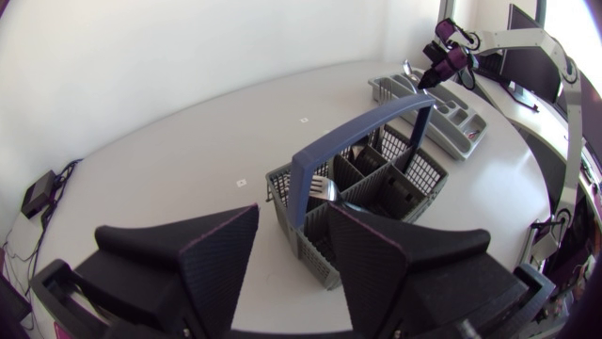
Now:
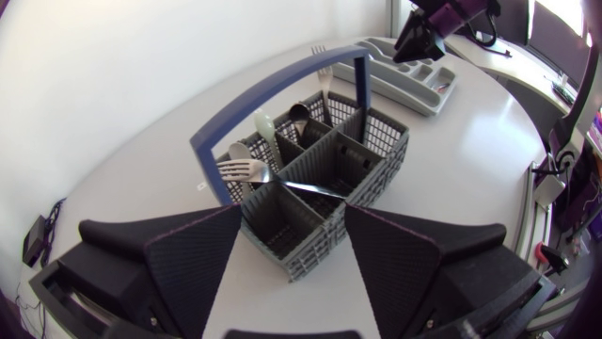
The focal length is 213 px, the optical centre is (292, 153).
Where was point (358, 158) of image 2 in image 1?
[403, 191]
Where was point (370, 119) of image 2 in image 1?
[416, 157]
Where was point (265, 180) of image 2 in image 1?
[332, 198]
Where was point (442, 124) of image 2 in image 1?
[467, 169]
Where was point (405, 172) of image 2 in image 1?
[433, 209]
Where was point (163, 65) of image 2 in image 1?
[214, 51]
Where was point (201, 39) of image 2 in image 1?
[257, 34]
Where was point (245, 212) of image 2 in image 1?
[304, 223]
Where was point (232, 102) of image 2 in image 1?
[336, 130]
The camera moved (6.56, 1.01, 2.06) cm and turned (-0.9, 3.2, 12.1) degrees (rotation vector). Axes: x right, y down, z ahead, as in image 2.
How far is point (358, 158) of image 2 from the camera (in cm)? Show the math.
Same point in image 1: (403, 191)
Lens distortion: too large to triangulate
Depth ≈ 25.9 cm
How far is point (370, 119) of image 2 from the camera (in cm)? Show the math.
Same point in image 1: (416, 157)
Lens distortion: too large to triangulate
Depth ≈ 28.6 cm
